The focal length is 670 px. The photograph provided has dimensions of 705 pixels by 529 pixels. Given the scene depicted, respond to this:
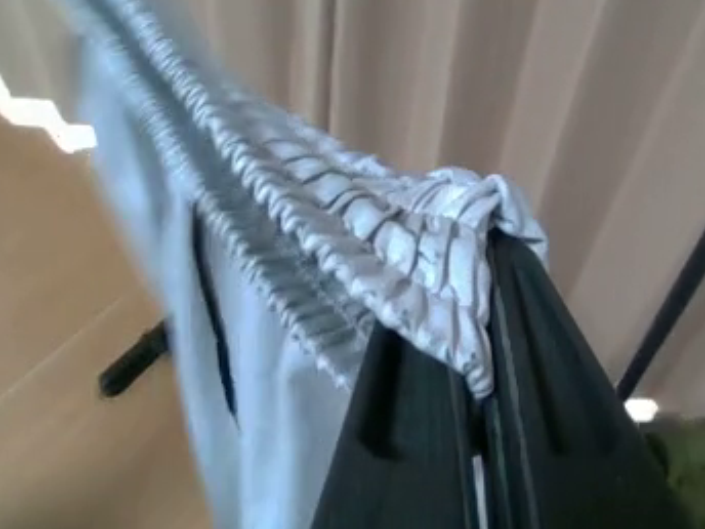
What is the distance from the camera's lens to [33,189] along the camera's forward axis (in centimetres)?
140.3

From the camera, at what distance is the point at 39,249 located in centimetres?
130.4

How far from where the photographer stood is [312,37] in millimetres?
996

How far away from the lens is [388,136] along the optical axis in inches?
41.30

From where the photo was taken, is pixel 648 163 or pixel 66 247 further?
pixel 66 247

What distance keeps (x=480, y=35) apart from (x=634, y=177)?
0.955 ft

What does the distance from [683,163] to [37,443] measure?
40.70 inches

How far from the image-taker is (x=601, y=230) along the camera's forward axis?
0.99 meters

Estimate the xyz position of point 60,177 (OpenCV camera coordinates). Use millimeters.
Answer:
(-598, -179, 1427)

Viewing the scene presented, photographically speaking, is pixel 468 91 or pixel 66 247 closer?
pixel 468 91

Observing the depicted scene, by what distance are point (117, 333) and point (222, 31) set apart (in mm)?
539

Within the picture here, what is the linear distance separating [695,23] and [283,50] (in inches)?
23.28

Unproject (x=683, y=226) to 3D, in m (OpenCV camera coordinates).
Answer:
(0.481, -0.055, 0.919)

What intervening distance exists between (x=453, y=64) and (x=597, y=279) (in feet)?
1.41

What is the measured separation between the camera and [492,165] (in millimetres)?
991

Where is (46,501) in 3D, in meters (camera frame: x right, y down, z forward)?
(-0.445, 0.347, 0.999)

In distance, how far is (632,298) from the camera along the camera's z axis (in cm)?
105.4

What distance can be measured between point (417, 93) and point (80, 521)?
0.79 meters

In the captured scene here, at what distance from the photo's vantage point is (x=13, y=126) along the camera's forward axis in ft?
5.01

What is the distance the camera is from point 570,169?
3.073ft
